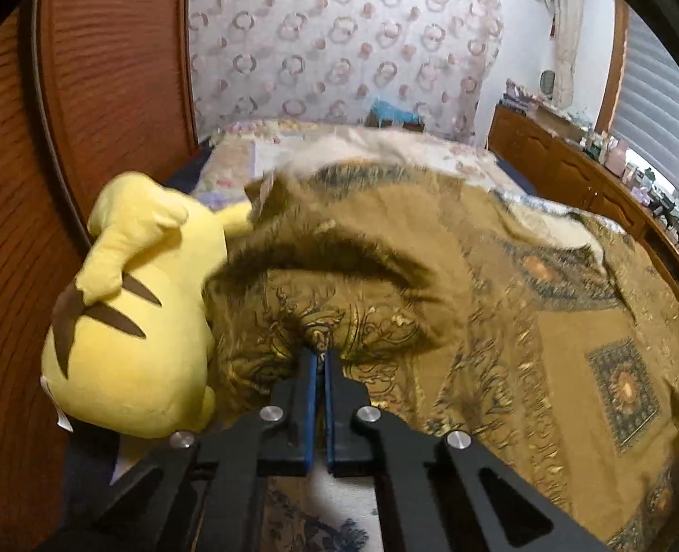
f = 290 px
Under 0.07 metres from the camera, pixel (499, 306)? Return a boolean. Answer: False
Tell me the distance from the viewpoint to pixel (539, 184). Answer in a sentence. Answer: The camera is 1.54 metres from pixel (539, 184).
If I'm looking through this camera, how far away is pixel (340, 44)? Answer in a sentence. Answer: It's roughly 1.45 metres from the lens.
